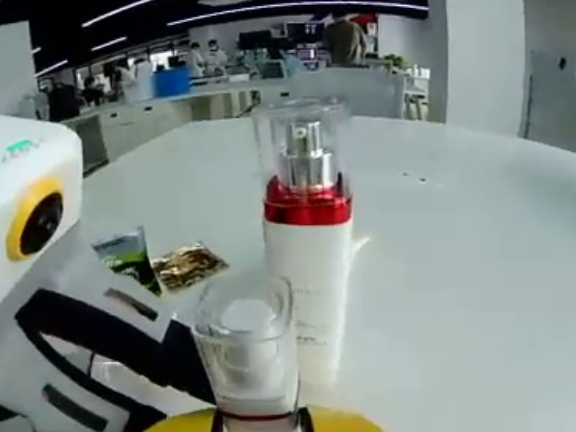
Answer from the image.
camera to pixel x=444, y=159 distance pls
59.9cm
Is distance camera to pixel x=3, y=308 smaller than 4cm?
nope
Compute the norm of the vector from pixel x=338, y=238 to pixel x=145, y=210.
38.9cm
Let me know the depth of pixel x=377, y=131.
80.7cm
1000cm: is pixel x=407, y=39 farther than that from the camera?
nope
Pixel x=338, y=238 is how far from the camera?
13.4cm
